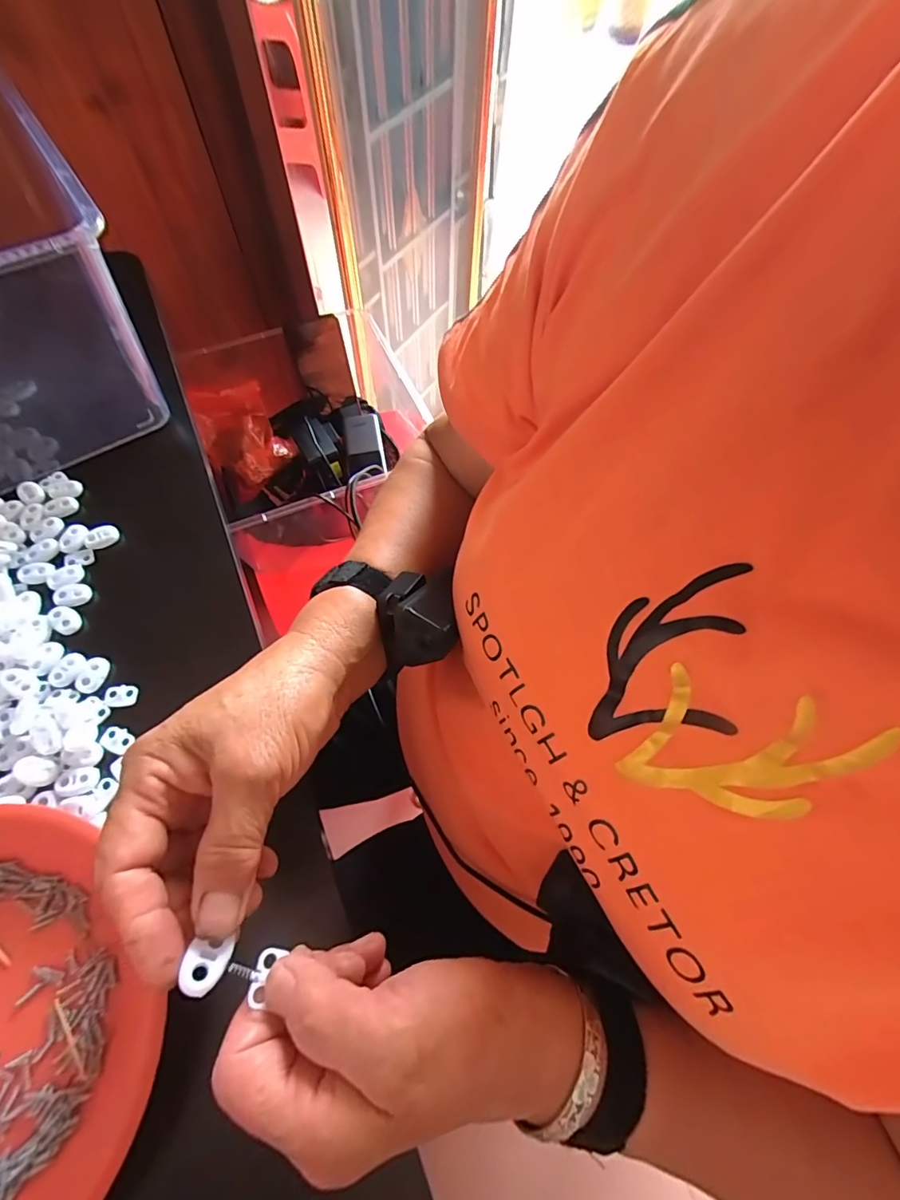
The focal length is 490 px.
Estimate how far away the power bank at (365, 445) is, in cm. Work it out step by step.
Opposite edges: (358, 413), (367, 470)
True span ≈ 8.5 cm
Span in pixels = √((367 - 358)² + (470 - 413)²) = 58 px
Depth = focal length × true span / span in pixels = 490 × 8.5 / 58 = 71.8 cm
